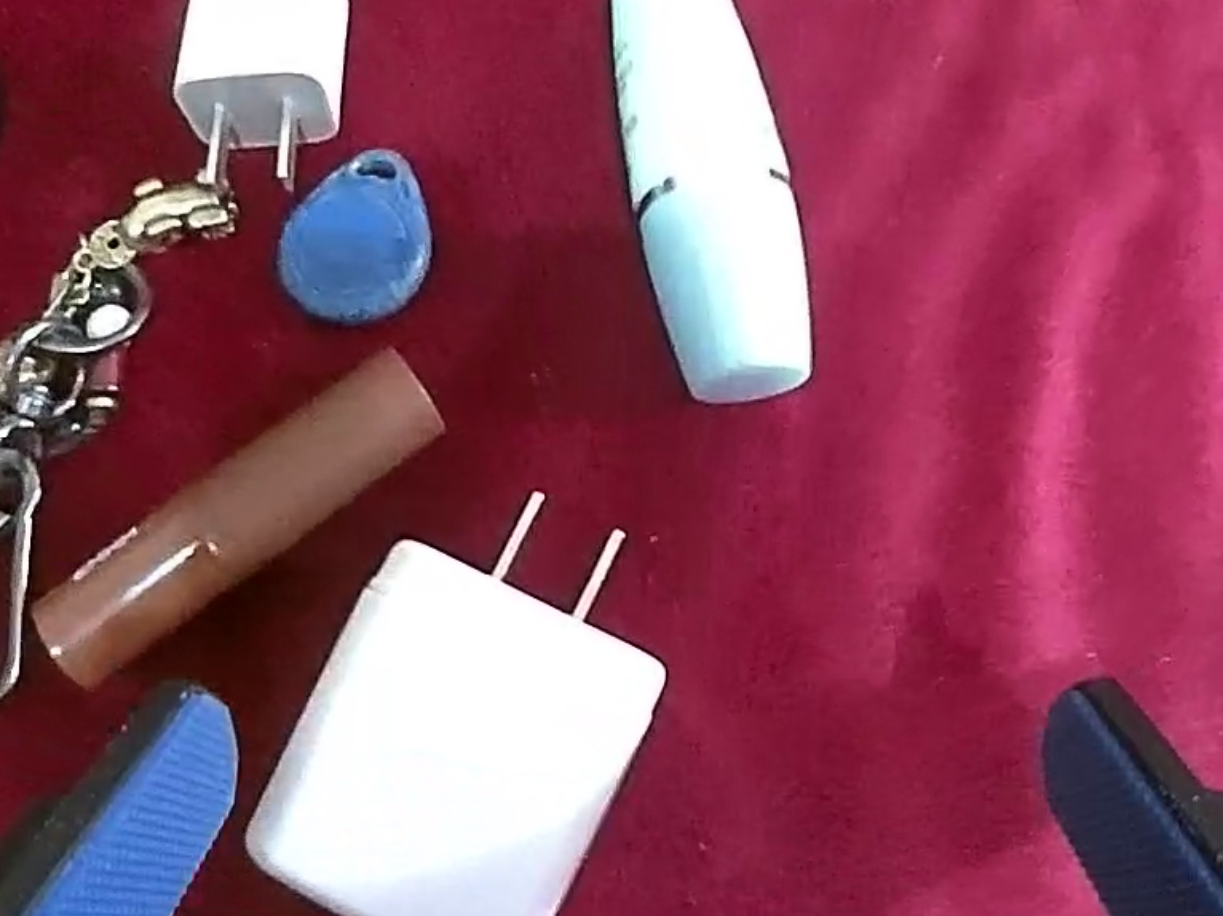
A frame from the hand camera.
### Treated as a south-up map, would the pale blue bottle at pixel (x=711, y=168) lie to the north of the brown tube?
No

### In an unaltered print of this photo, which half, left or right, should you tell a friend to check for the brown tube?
Left

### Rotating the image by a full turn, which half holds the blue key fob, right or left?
Left

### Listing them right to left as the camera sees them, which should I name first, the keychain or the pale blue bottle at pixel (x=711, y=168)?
The pale blue bottle

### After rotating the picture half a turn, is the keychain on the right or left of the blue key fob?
Right

